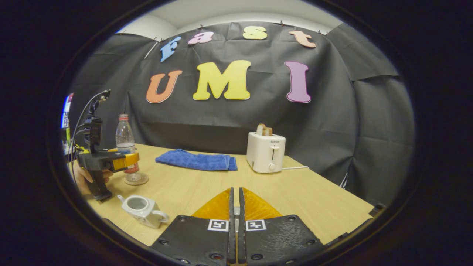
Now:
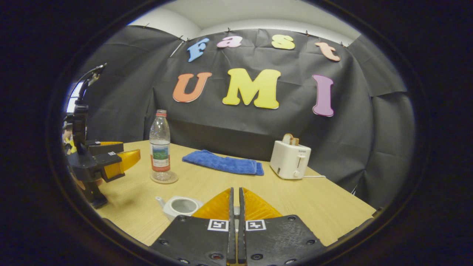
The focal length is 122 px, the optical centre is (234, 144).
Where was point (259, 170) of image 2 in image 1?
[233, 165]
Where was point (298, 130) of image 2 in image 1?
[273, 119]
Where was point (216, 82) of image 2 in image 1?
[186, 79]
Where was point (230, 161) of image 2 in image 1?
[202, 158]
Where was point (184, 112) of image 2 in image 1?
[157, 113]
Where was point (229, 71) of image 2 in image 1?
[198, 67]
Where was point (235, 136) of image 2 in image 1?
[208, 132]
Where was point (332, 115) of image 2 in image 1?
[309, 101]
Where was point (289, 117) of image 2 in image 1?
[262, 106]
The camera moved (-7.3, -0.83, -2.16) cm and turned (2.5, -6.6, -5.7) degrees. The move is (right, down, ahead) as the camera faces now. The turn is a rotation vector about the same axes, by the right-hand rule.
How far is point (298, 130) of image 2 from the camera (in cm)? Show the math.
Match in image 1: (273, 119)
Lens distortion: too large to triangulate
Depth ≈ 65.4 cm
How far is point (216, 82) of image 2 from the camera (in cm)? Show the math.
Match in image 1: (186, 79)
Lens distortion: too large to triangulate
Depth ≈ 77.5 cm
